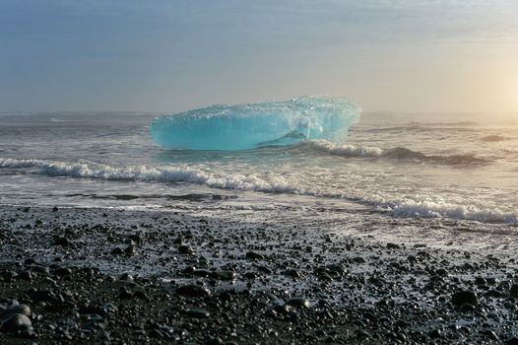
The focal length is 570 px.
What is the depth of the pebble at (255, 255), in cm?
694.1
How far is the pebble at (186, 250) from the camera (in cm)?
723.8
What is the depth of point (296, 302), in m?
4.973
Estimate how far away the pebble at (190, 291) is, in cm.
528.5
